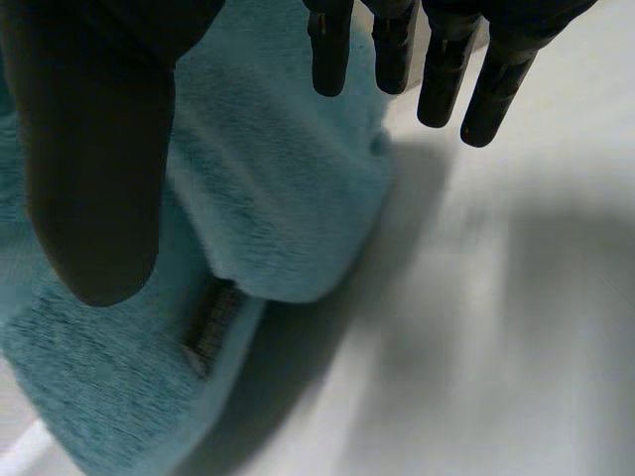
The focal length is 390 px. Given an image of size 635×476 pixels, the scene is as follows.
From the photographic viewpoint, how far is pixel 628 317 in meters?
0.124

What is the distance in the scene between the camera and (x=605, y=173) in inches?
7.25

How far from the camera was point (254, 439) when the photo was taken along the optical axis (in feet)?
0.617

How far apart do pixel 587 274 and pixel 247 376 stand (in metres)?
0.185

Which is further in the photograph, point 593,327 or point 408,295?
point 408,295

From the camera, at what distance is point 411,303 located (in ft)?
0.646

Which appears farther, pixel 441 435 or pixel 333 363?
pixel 333 363

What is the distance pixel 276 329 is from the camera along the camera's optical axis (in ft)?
0.859

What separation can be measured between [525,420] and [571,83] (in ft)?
0.877

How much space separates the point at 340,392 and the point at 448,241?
0.337 feet

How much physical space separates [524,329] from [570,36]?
362mm

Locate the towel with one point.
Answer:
[277,197]

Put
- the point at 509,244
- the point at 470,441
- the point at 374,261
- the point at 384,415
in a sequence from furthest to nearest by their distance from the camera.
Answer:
the point at 374,261 > the point at 509,244 > the point at 384,415 > the point at 470,441

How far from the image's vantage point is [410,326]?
0.604ft

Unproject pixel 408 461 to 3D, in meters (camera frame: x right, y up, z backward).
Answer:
(0.032, -0.077, -0.132)

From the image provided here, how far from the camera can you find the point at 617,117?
0.213m

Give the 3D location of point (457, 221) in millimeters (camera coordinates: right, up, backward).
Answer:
(85, 8, -231)

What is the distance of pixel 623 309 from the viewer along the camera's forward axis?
0.127 meters
